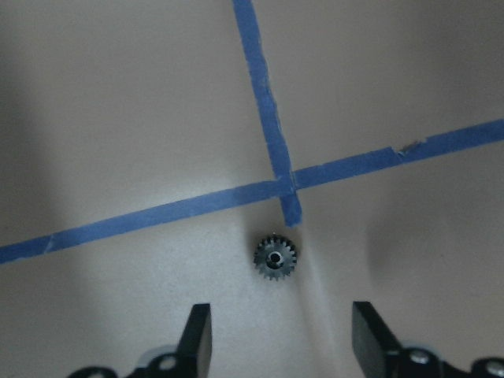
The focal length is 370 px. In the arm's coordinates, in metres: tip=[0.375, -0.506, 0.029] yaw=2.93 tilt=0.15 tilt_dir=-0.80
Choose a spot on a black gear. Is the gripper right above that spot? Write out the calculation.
Black gear: at (276, 257)
Spot straight below the gripper: (284, 295)
Error right in the image ≈ -0.004 m
Error up in the image ≈ 0.021 m
Image right, in the arm's axes = (cos(yaw), sin(yaw)) = (cos(2.93), sin(2.93)) = (-0.978, 0.210)
Image up, in the arm's axes = (-sin(yaw), cos(yaw)) = (-0.210, -0.978)
Move = error right * image right + error up * image up = -0.004 * (-0.978, 0.210) + 0.021 * (-0.210, -0.978) = (0.000, -0.021) m
Target = tip + move = (0.375, -0.506) + (0.000, -0.021) = (0.375, -0.527) m
Distance to move = sqrt(0.000^2 + (-0.021)^2) = 0.021 m
Lined up (within 0.02 m)? 0.021 >= 0.02, so no
